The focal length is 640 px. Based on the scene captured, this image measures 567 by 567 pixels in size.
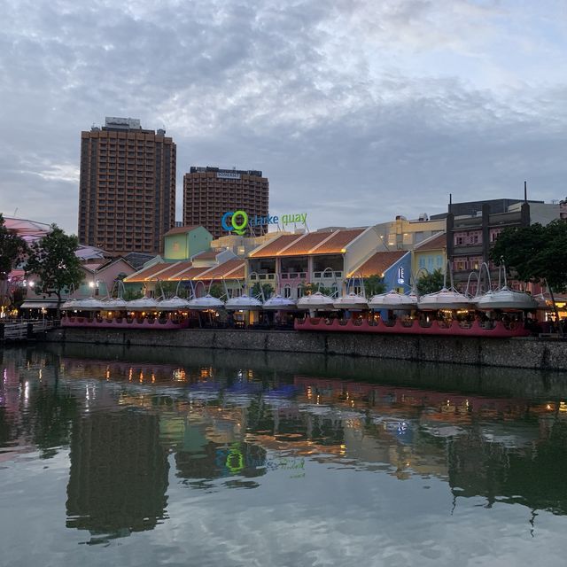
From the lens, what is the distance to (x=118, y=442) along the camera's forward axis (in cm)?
2284

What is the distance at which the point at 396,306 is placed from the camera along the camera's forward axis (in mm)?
54344

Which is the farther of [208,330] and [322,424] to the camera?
[208,330]

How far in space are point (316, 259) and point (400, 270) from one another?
11.0 metres

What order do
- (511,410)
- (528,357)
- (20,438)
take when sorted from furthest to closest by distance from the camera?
(528,357), (511,410), (20,438)

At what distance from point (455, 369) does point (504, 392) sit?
11194mm

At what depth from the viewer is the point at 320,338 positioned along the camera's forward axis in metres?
60.4

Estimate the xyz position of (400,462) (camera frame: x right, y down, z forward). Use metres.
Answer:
(3.69, 5.64, 20.05)

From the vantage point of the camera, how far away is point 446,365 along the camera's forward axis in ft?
163

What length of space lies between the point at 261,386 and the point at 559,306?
106 feet

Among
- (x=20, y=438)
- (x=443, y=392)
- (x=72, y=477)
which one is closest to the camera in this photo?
(x=72, y=477)

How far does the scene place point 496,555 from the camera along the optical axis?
1300cm

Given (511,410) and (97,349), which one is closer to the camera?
(511,410)

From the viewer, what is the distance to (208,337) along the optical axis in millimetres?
68812

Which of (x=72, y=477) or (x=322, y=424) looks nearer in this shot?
(x=72, y=477)

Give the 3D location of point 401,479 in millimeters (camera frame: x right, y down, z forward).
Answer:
(3364, 5581, 18125)

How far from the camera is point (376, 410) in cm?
3034

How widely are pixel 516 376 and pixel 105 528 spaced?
34.0 metres

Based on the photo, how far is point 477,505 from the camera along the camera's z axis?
16078mm

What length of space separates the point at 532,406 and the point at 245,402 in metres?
14.3

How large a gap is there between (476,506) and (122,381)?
100ft

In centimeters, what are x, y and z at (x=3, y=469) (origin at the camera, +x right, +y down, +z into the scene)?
(-821, 548, 1872)

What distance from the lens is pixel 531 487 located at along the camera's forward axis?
697 inches
